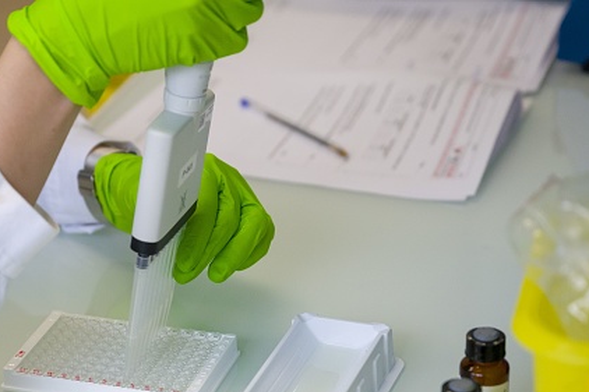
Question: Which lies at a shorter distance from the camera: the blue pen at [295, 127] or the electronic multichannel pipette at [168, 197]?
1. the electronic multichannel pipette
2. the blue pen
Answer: 1.

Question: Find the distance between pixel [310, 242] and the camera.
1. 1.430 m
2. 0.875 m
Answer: 1.

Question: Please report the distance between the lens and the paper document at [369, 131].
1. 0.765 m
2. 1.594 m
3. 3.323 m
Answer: 2.

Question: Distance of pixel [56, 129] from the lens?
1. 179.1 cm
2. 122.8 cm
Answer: 2.

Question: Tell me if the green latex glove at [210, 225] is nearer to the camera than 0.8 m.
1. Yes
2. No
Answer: 2.

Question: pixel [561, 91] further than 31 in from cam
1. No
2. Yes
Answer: 2.

